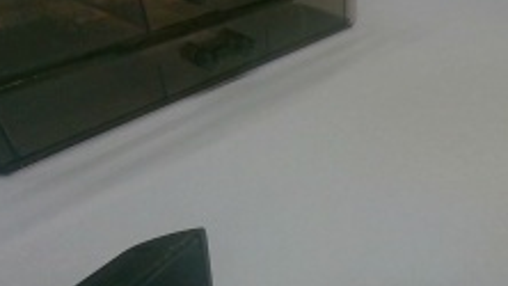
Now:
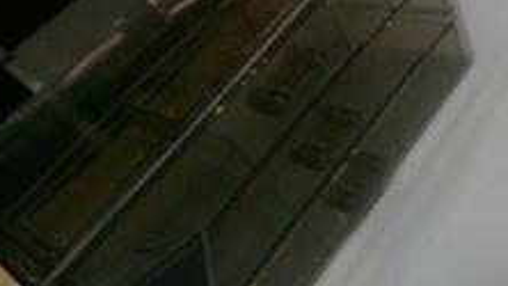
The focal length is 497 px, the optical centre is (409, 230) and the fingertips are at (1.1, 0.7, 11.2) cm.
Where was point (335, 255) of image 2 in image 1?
[171, 103]
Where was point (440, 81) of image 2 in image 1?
[320, 21]
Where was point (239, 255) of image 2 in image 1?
[49, 21]
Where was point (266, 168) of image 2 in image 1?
out of view
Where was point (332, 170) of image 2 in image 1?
[201, 19]
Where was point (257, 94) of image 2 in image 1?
out of view
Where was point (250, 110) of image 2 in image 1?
out of view
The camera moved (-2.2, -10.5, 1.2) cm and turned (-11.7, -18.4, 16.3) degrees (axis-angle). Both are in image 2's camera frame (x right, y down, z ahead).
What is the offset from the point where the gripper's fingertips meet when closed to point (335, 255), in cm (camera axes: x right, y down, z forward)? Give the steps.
Same point in image 1: (171, 103)
Lens distortion: small
Corrected for the turn = (171, 103) rotated by (11.7, 18.4, -16.3) degrees = (299, 57)
Parallax in y = 57 − 255 = -198 px
Pixels from centre = 57 − 230 = -173 px
Depth = (focal length × move down − pixels from centre × move ahead) ÷ parallax = (497 × (-10.5) − (-173) × 1.2) ÷ (-198) = (-5218.5 − (-207.6)) ÷ (-198) = -5010.9 ÷ (-198) = 25.3 cm
Right of the camera = (x − centre x) × depth ÷ focal length = (335 − 409) × 25.3 ÷ 497 = -3.8 cm
Down from the camera = (y − centre y) × depth ÷ focal length = (255 − 230) × 25.3 ÷ 497 = 1.3 cm
Offset = (right, down, depth) − fingertips = (-3.8, 1.3, 25.3) − (1.1, 0.7, 11.2) = (-4.9, 0.6, 14.1) cm
Would the fingertips close on that exact spot? no
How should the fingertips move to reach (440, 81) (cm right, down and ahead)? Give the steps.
Same point in image 1: (320, 21)
Lens distortion: small
Corrected for the turn = (320, 21) rotated by (11.7, 18.4, -16.3) degrees = (403, -89)
Parallax in y = -89 − 81 = -170 px
Pixels from centre = -89 − 230 = -319 px
Depth = (focal length × move down − pixels from centre × move ahead) ÷ parallax = (497 × (-10.5) − (-319) × 1.2) ÷ (-170) = (-5218.5 − (-382.8)) ÷ (-170) = -4835.7 ÷ (-170) = 28.4 cm
Right of the camera = (x − centre x) × depth ÷ focal length = (440 − 409) × 28.4 ÷ 497 = 1.8 cm
Down from the camera = (y − centre y) × depth ÷ focal length = (81 − 230) × 28.4 ÷ 497 = -8.5 cm
Offset = (right, down, depth) − fingertips = (1.8, -8.5, 28.4) − (1.1, 0.7, 11.2) = (0.7, -9.2, 17.2) cm
Would the fingertips close on that exact spot? no
